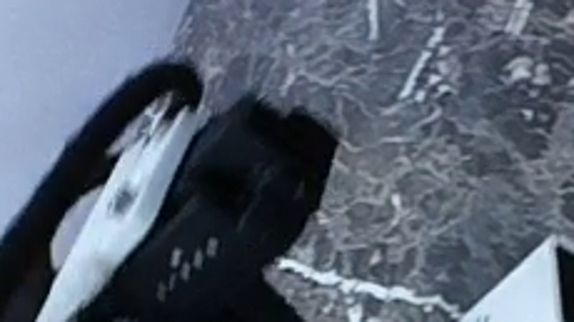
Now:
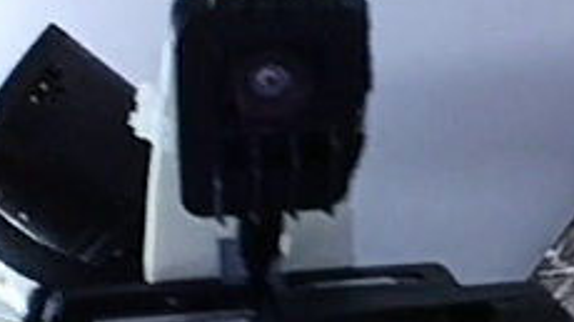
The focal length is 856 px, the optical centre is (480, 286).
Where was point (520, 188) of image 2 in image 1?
[107, 59]
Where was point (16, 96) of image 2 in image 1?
moved
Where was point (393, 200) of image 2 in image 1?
out of view
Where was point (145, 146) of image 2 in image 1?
out of view
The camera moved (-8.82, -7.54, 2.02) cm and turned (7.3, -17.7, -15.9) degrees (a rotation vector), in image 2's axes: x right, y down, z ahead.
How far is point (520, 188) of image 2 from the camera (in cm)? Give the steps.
In image 1: (107, 59)
Lens distortion: too large to triangulate
Estimated depth ≈ 78.4 cm
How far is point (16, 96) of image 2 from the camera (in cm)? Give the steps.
In image 1: it moved, so can't triangulate
Estimated depth ≈ 21.2 cm
